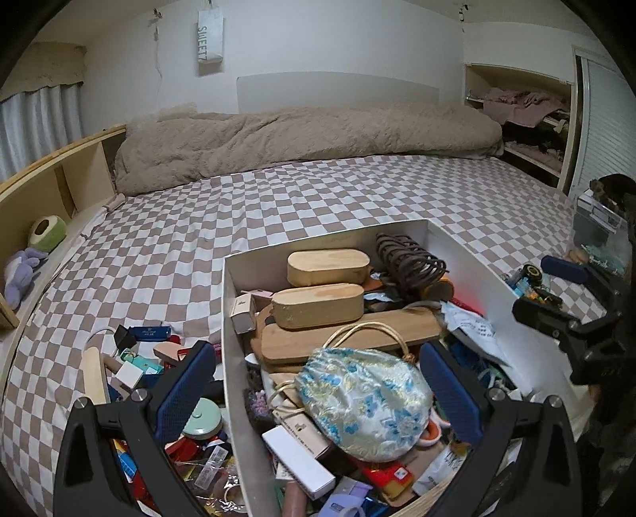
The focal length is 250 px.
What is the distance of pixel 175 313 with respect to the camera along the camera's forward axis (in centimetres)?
33.7

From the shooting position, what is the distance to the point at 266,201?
60.5 centimetres

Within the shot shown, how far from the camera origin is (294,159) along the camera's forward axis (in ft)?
2.840

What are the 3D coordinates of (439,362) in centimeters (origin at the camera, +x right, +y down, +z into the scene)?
(5.2, 3.7, 8.9)

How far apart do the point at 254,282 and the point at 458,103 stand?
168.1 centimetres

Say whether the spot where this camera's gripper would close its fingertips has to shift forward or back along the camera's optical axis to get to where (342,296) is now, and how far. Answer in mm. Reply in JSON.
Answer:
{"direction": "forward", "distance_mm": 89}

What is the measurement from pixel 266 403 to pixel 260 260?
14.8 centimetres

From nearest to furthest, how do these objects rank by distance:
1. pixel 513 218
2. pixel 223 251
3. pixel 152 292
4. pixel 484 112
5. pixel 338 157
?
pixel 152 292 < pixel 223 251 < pixel 513 218 < pixel 338 157 < pixel 484 112

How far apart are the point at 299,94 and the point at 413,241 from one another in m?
1.087

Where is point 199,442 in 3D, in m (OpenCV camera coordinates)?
(-0.112, 0.164, 0.176)

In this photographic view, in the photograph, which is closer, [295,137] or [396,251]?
[396,251]

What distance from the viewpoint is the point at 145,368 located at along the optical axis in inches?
9.53

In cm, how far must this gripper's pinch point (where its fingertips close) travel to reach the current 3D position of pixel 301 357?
7.5

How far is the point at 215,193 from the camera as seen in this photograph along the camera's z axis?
27.20 inches

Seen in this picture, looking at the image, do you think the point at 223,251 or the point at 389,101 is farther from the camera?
the point at 389,101

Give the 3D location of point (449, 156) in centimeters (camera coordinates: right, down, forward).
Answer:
(64.2, -55.8, 95.0)

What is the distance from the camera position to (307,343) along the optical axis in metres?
0.207

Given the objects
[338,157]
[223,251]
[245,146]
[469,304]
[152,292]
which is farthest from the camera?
[338,157]

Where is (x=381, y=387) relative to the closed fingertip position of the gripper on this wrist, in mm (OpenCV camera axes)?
(46, 45, 23)

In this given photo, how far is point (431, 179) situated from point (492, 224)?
307mm

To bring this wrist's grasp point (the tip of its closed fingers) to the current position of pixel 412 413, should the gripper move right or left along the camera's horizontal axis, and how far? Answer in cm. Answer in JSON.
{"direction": "right", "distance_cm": 6.6}

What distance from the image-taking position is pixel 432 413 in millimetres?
155

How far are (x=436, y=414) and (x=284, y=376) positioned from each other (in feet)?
0.435

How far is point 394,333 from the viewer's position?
0.206m

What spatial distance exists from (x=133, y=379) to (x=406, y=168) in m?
0.960

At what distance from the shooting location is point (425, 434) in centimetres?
14.3
